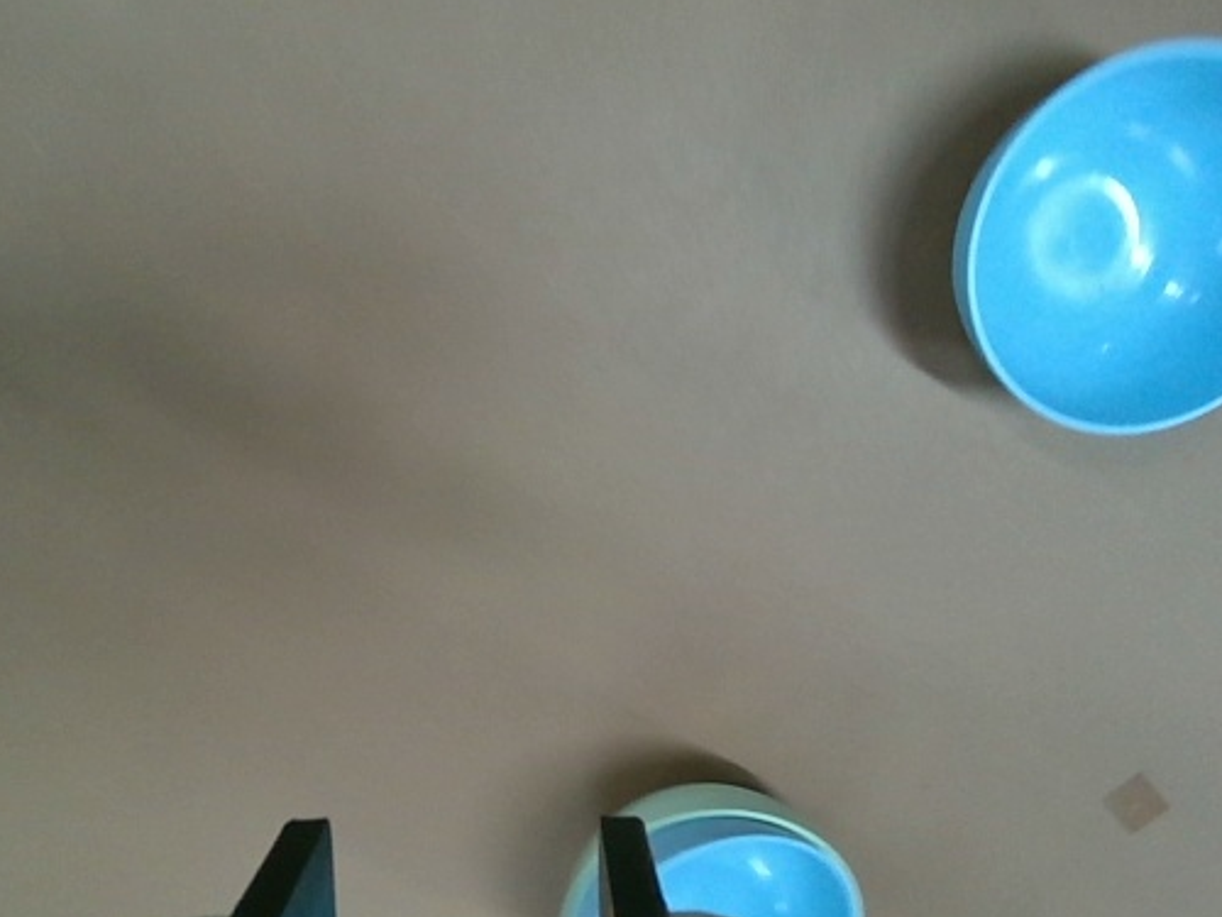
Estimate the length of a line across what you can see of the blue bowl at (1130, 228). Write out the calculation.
Real size: about 13.9 cm
Edge pixels: (1126, 52), (1126, 434)
Size in the image = 434 - 52 = 382 px
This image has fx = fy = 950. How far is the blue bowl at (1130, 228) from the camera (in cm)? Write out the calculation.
Distance from the camera = focal length * real size / size in the image = 950 * 13.9 / 382 = 34.6 cm
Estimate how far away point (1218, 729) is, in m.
0.460
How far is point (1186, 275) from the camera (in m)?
0.377
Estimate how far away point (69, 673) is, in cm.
44.2
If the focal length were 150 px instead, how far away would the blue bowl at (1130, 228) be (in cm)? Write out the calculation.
Distance from the camera = focal length * real size / size in the image = 150 * 13.9 / 382 = 5.5 cm
